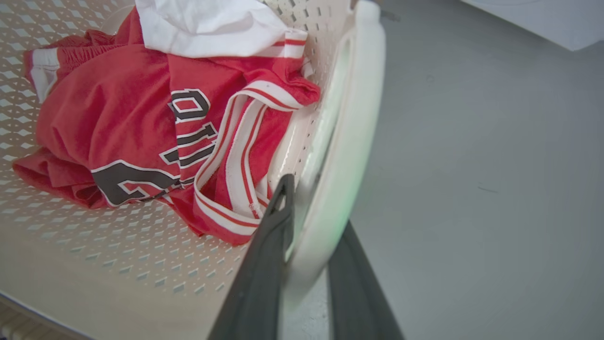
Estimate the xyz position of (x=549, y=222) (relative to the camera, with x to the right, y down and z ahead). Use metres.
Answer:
(0.245, 0.053, 0.216)

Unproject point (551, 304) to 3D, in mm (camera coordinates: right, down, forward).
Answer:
(254, 138, 217)

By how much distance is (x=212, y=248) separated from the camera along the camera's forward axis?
192mm

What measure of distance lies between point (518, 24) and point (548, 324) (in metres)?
0.308

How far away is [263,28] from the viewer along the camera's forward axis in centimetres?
19.0

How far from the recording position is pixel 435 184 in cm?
23.6

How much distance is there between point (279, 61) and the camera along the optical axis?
0.647 feet

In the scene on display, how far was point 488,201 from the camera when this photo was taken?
0.227m

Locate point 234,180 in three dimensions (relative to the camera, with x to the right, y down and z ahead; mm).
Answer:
(-57, 11, 204)

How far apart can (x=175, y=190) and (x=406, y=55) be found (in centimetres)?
26.4

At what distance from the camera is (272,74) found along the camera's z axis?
19.8 centimetres

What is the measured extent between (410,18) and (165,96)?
0.254 meters

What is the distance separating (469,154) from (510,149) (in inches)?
1.52

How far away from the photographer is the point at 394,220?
243 mm

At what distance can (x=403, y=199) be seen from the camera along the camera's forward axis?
24.2 centimetres

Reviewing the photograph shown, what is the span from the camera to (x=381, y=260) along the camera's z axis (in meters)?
0.243

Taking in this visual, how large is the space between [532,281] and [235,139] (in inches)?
12.56

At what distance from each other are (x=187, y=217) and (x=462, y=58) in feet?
1.005
